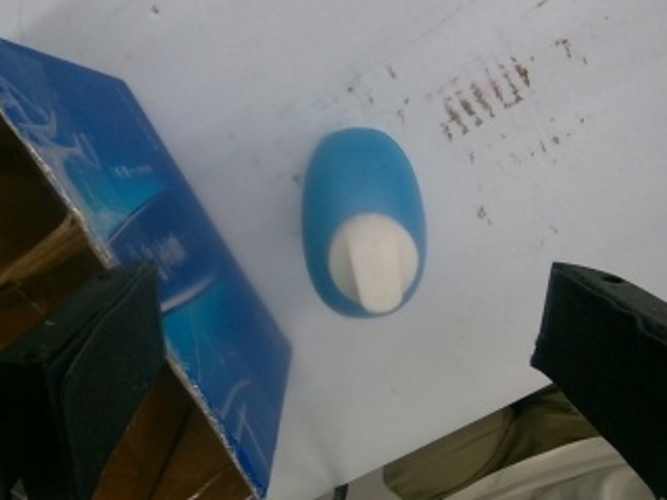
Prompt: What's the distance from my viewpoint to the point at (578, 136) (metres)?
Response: 0.349 metres.

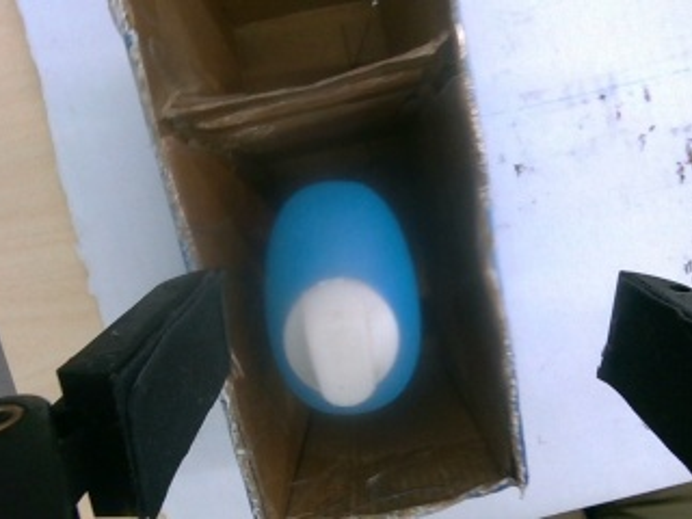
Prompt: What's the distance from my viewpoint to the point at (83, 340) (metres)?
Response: 0.349 metres.

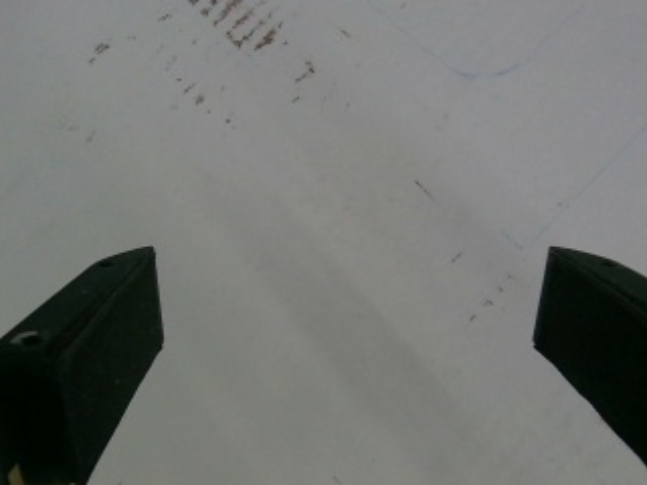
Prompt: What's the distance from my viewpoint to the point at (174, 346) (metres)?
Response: 0.229 metres.

